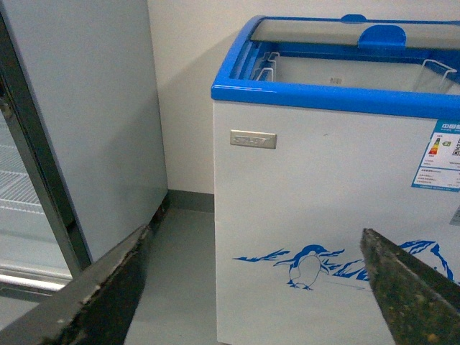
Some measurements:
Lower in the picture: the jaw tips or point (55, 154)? the jaw tips
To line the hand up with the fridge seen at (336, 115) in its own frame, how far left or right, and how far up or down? right 13.7 centimetres, down 5.4 centimetres
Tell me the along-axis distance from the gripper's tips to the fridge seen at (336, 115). 30.3 centimetres
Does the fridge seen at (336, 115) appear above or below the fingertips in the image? above
